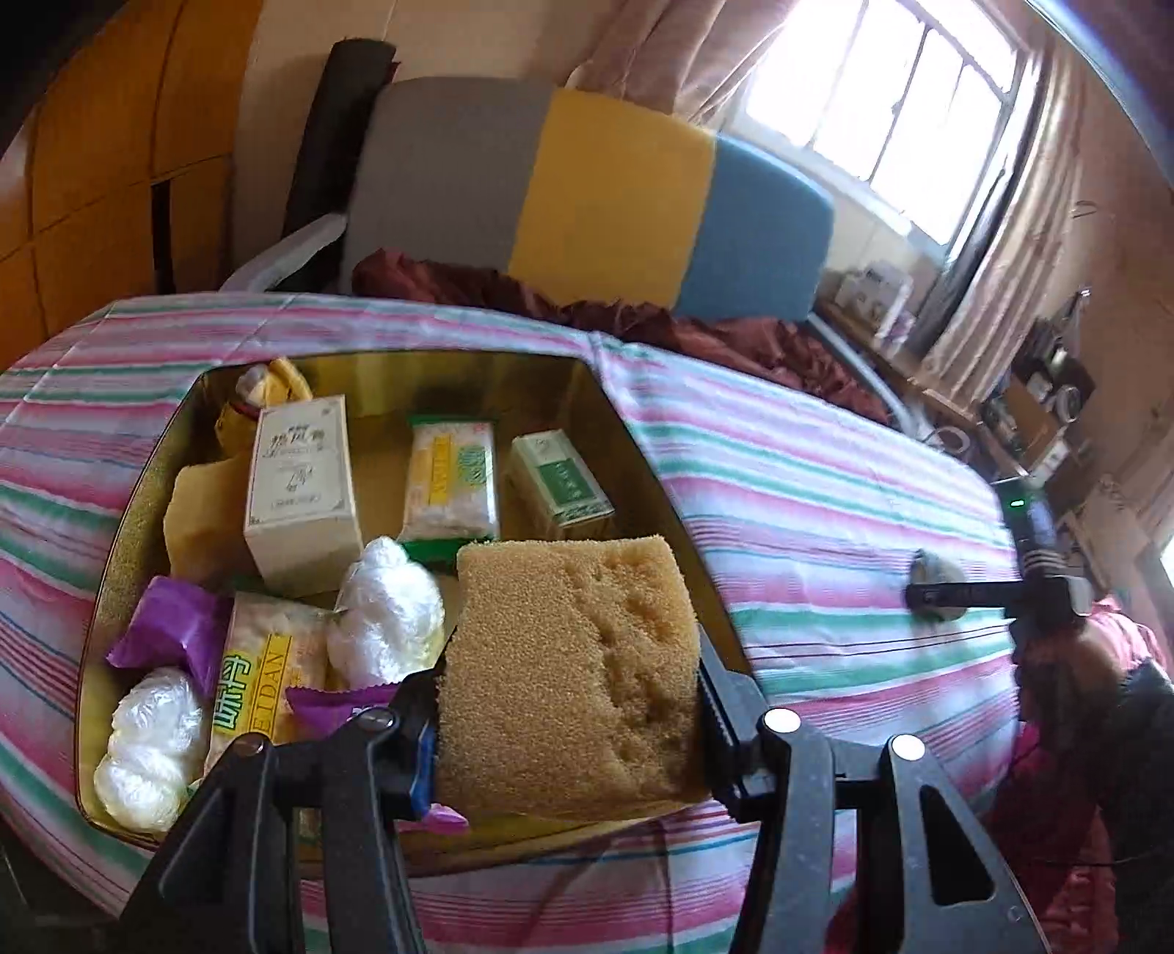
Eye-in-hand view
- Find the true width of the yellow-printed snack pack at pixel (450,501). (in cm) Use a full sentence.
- A grasp on the yellow-printed snack pack at pixel (450,501) requires a jaw opening of about 5.0 cm.
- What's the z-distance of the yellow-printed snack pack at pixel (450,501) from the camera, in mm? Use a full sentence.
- Relative to the camera, the yellow-printed snack pack at pixel (450,501) sits at a depth of 233 mm.
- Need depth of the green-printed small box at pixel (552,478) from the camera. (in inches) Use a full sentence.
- In this image, the depth of the green-printed small box at pixel (552,478) is roughly 9.7 in.
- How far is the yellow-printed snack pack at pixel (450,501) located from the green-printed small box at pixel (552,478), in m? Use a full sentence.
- The yellow-printed snack pack at pixel (450,501) and the green-printed small box at pixel (552,478) are 0.057 m apart.
